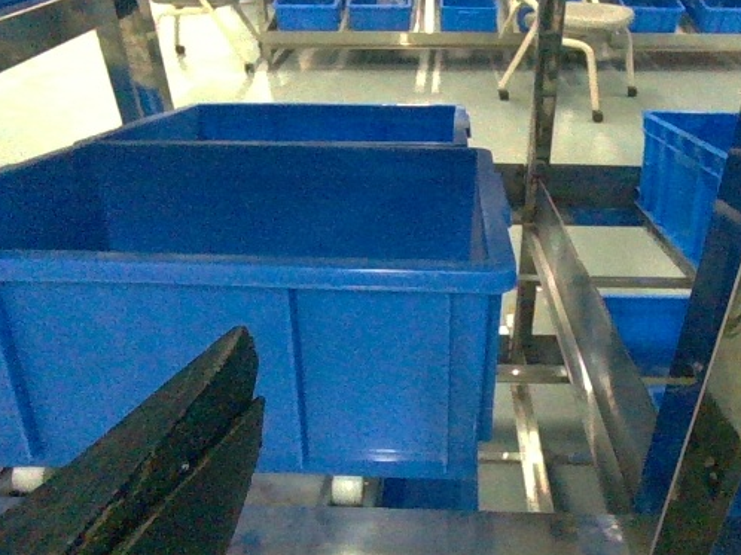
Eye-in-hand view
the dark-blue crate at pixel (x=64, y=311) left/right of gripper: Left.
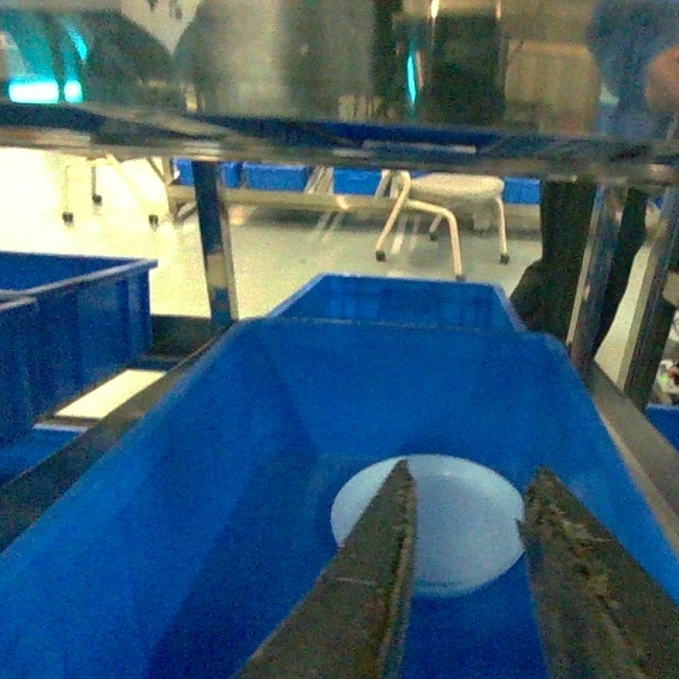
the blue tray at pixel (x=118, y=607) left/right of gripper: Left.
